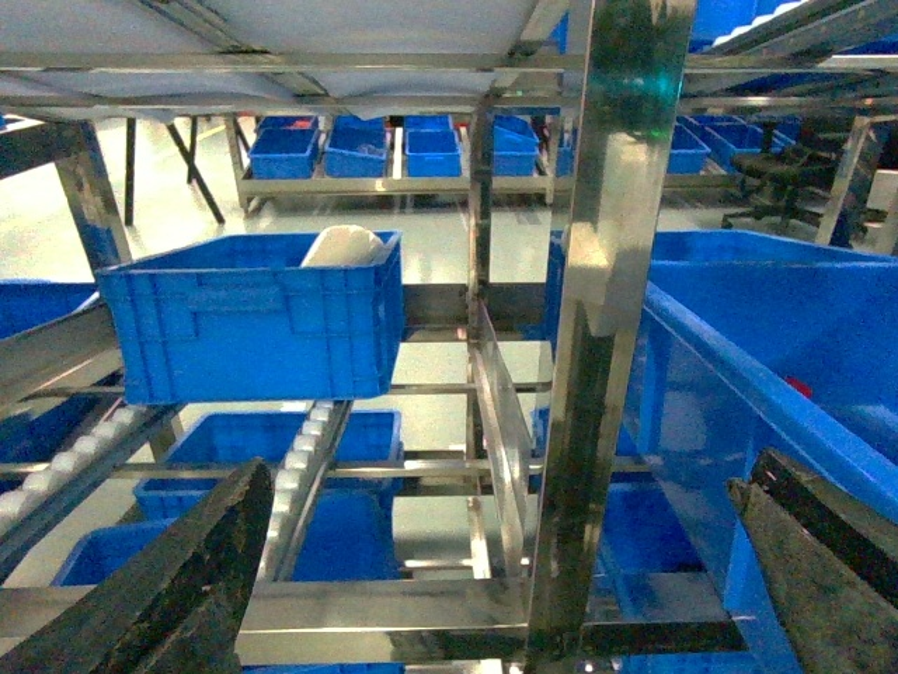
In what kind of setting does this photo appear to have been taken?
It appears to be an indoor storage or warehouse area with racks.
How much more must the gripper move forward for its fingers to be level with the tote seen at (786, 407), in m? Digits only.
0.152
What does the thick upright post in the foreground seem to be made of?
It seems to be made of shiny metal.
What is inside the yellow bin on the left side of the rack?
The bin is blue, not yellow; a rounded, pale object is in it.
Would a move to the left bring the gripper in line with the tote seen at (786, 407)?
no
